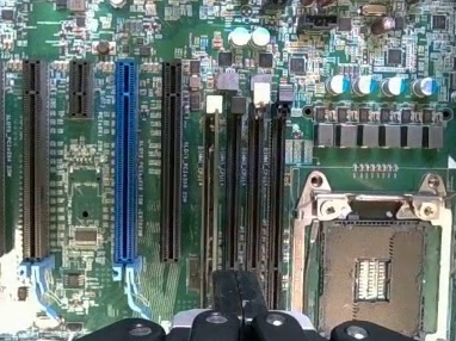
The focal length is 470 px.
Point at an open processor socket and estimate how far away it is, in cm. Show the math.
Position in the image: (373, 274)
Opposite edges: (292, 258), (451, 261)
Span in pixels = sqrt((451 - 292)^2 + (261 - 258)^2) = 159 px
Real span: about 7.8 cm
Distance from the camera = focal length * real span / span in pixels = 470 * 7.8 / 159 = 23.1 cm
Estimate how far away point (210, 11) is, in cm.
21.7
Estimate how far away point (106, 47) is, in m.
0.214
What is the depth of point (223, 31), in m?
0.217
